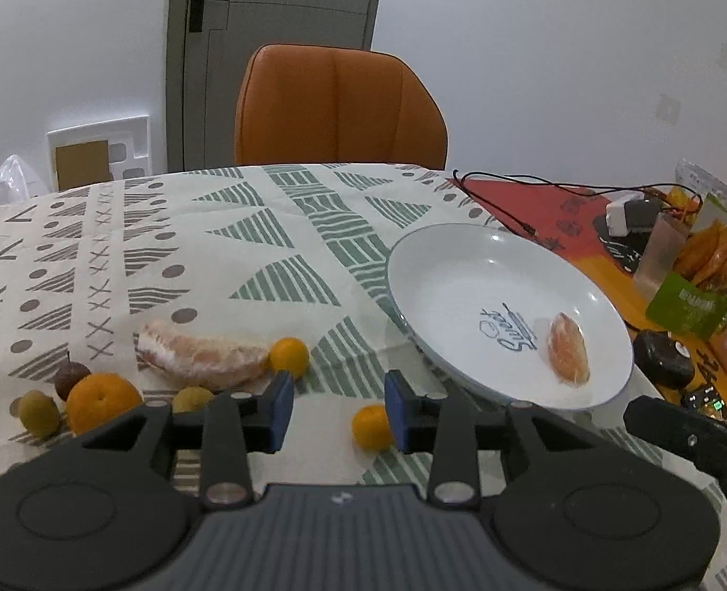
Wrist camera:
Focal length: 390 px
[INFO] farther item, pixel (209, 150) vs pixel (406, 147): Pixel (209, 150).
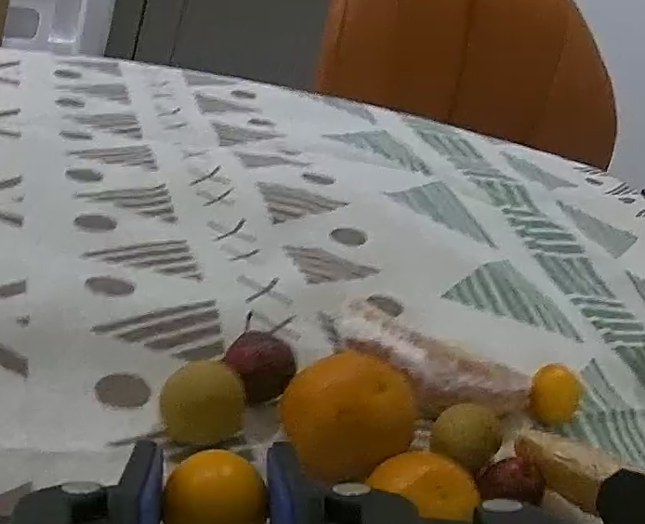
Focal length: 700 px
[INFO] farther item, pixel (351, 151) vs pixel (63, 159): Pixel (351, 151).
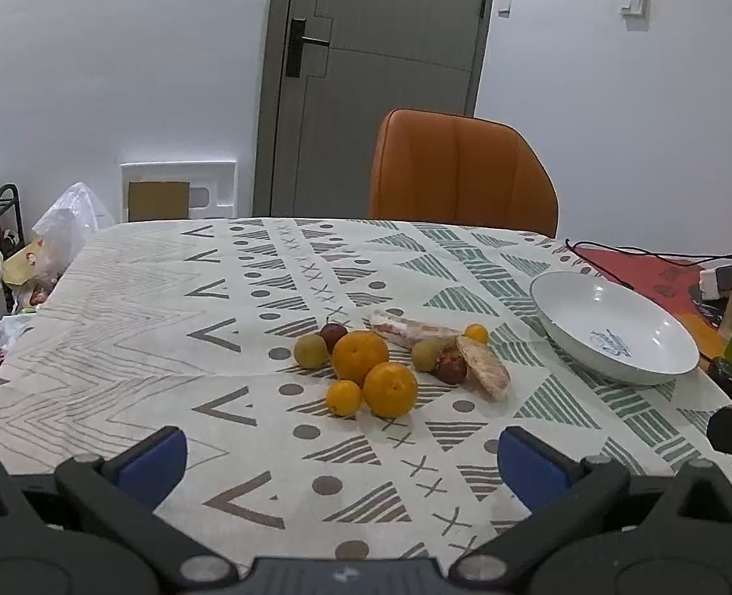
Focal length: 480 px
[INFO] farther item, pixel (389, 55) vs pixel (659, 416): Pixel (389, 55).
